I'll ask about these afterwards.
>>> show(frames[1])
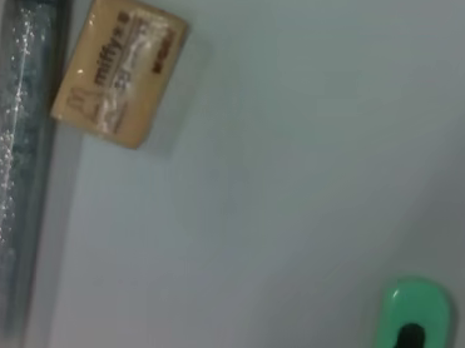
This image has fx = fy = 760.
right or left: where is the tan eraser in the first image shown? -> left
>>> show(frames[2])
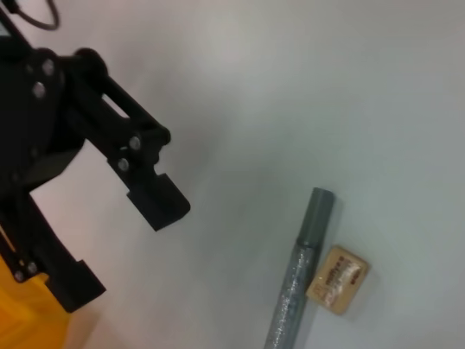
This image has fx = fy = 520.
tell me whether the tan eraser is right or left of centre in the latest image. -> right
